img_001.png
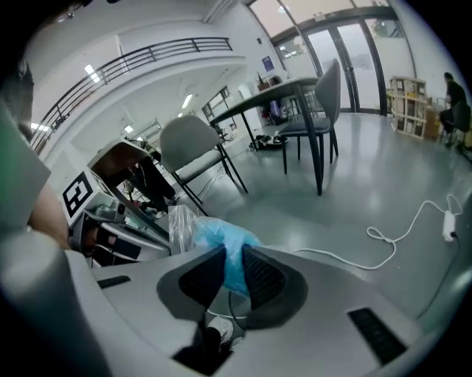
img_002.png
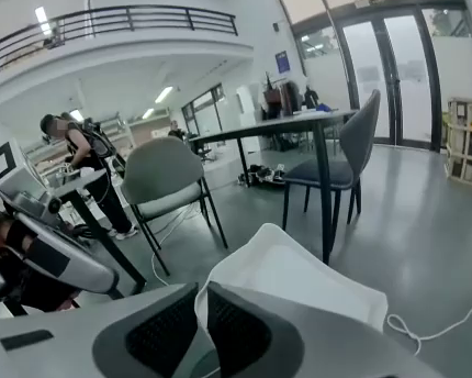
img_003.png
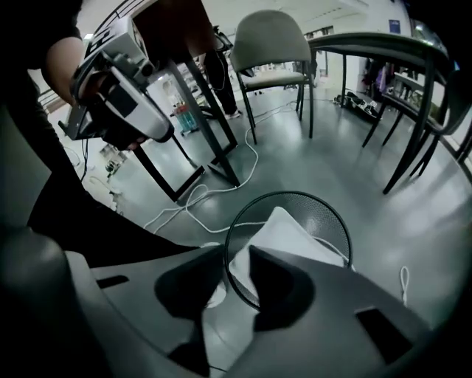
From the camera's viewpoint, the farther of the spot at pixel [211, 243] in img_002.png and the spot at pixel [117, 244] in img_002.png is the spot at pixel [117, 244] in img_002.png.
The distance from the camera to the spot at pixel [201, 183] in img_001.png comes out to 155.1 cm.
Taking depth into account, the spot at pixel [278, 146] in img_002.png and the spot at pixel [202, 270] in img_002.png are 331.5 cm apart.
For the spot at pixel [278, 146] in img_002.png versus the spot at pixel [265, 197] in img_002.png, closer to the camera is the spot at pixel [265, 197] in img_002.png.
